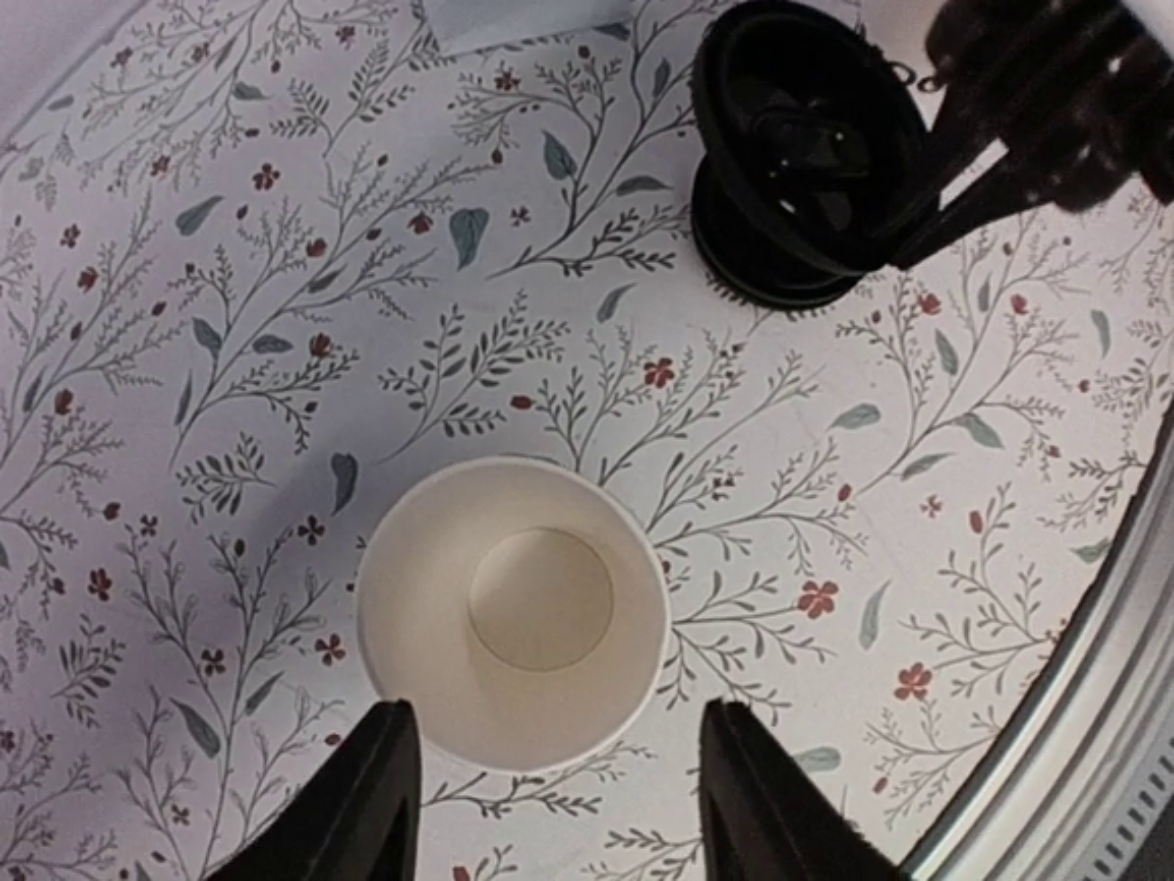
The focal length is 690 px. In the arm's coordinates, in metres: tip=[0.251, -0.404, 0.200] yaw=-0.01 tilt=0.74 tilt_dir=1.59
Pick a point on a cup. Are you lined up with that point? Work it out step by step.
Cup: pixel (511, 595)
Where the gripper would land if lowered vertically: (576, 638)
Gap right in the image ≈ -0.028 m
Gap up in the image ≈ 0.019 m
Image right, in the arm's axes = (cos(yaw), sin(yaw)) = (cos(-0.01), sin(-0.01)) = (1.000, -0.010)
Image up, in the arm's axes = (-sin(yaw), cos(yaw)) = (0.010, 1.000)
Move = gap right × image right + gap up × image up = -0.028 × (1.000, -0.010) + 0.019 × (0.010, 1.000) = (-0.028, 0.019) m
Goal = tip + move = (0.251, -0.404) + (-0.028, 0.019) = (0.223, -0.385) m
Distance to move = √((-0.028)² + 0.019²) = 0.034 m
Lined up (within 0.02 m)? 0.034 ≥ 0.02, so no
